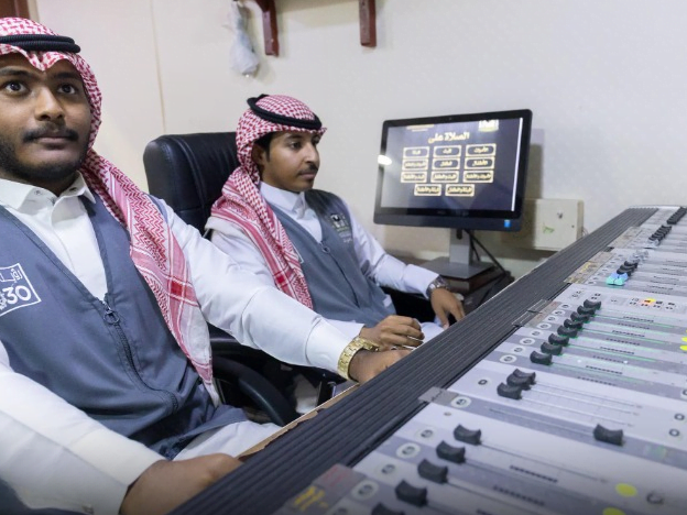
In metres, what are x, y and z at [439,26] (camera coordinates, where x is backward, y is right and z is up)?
(-2.07, 0.36, 0.87)

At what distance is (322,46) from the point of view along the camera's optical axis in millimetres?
2351

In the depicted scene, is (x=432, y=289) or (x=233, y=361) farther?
(x=432, y=289)

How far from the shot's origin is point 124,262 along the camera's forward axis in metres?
1.10

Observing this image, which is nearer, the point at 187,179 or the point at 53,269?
the point at 53,269

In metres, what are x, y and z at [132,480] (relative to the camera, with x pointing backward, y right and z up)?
(-0.64, -0.24, -0.26)

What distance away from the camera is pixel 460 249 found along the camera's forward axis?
2019 mm

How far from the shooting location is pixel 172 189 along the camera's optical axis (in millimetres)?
1709

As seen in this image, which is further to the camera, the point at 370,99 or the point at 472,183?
the point at 370,99

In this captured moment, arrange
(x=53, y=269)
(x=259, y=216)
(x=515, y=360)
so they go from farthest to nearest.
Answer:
(x=259, y=216) → (x=53, y=269) → (x=515, y=360)

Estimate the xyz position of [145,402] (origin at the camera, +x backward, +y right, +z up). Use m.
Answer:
(-1.01, -0.36, -0.26)

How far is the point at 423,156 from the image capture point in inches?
76.5

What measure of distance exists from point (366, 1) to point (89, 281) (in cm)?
162

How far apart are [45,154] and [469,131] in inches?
51.1

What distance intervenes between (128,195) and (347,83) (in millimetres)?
1350

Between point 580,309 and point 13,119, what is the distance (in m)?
1.01

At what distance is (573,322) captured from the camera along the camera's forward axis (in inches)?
29.0

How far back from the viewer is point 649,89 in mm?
1762

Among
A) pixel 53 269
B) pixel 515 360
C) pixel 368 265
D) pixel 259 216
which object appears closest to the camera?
pixel 515 360

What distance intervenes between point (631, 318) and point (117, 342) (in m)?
0.87

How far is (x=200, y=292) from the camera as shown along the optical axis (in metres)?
1.23

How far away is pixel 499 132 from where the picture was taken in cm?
180

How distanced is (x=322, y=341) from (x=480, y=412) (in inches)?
23.1
